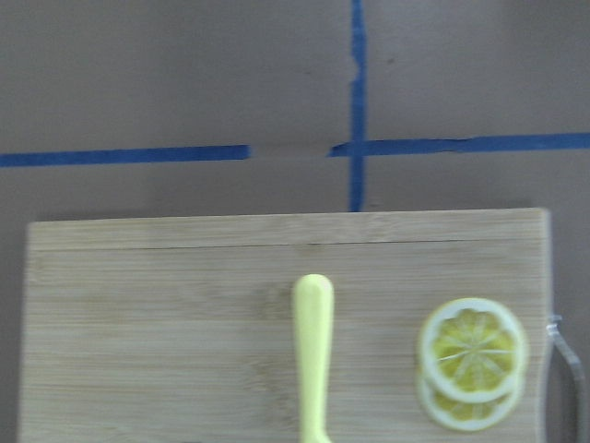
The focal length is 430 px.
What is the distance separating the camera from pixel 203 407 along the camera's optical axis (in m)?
0.265

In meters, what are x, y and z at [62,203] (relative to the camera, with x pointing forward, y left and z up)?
(0.302, 0.166, 0.012)

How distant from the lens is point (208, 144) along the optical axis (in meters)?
0.292

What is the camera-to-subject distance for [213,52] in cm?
29.5

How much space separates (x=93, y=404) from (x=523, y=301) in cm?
27.3

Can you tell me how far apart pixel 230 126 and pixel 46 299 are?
0.167 metres

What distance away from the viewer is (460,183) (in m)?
0.272

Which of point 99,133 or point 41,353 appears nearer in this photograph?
point 41,353

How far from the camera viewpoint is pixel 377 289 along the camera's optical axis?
0.847 feet

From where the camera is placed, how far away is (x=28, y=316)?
0.282 metres

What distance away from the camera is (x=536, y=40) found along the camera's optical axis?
272mm

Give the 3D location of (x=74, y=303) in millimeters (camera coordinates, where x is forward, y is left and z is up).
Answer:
(279, 145, -54)

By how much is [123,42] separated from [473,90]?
0.243 meters

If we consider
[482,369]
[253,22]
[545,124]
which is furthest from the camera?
[253,22]

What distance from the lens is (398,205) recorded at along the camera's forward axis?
276 millimetres

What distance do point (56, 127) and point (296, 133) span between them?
0.569ft

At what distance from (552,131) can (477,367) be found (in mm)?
154

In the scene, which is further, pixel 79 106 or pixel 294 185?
pixel 79 106

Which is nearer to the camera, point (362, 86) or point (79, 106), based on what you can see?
point (362, 86)

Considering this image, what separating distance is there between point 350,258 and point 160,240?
0.122 metres

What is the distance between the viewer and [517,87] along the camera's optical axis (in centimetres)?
27.2

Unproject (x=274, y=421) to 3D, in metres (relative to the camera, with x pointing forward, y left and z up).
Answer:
(0.260, 0.013, -0.123)

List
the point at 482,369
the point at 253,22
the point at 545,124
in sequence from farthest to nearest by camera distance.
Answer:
the point at 253,22
the point at 545,124
the point at 482,369
